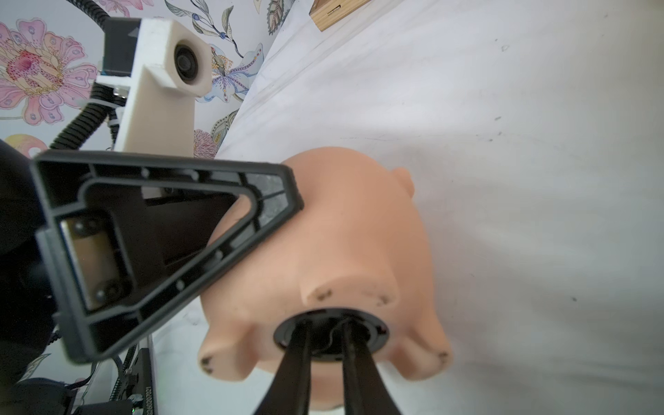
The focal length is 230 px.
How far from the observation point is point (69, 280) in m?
0.064

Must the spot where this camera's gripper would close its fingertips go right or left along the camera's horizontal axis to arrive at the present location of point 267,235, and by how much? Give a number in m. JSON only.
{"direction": "left", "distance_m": 0.019}

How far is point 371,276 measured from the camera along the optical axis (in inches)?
2.50

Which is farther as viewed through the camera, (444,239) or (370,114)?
(370,114)

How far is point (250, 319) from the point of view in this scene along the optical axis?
7.7cm

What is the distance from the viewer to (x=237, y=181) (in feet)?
0.241

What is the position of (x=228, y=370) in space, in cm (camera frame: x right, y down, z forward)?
(-3.4, 5.6, 8.2)

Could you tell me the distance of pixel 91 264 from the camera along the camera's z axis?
0.069 m

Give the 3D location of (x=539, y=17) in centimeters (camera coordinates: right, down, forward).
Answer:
(13.5, -10.6, 14.5)

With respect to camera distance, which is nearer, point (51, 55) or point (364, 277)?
point (364, 277)

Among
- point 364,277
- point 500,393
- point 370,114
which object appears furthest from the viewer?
point 370,114

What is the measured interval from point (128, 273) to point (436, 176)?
16.1 cm

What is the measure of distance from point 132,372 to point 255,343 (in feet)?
1.323

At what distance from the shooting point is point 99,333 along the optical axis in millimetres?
69

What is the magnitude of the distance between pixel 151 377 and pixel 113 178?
0.382 metres

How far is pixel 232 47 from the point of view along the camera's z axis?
0.557 metres

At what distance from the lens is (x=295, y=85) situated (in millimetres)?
362

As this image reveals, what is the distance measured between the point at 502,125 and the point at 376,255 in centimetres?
12.4

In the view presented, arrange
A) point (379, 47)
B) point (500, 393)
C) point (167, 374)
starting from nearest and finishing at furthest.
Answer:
point (500, 393) → point (379, 47) → point (167, 374)

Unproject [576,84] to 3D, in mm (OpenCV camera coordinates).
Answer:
(130, -55, 120)

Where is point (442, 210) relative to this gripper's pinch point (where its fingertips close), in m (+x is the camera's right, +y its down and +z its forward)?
(0.071, -0.044, 0.045)

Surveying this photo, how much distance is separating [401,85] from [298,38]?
0.314 meters

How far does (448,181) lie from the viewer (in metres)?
0.145

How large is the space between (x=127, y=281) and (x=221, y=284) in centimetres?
3.1

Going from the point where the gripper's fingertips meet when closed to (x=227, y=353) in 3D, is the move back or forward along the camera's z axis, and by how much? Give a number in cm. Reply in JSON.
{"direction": "back", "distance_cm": 1.9}

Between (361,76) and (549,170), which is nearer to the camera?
(549,170)

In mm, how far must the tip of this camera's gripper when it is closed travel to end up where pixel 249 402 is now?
152
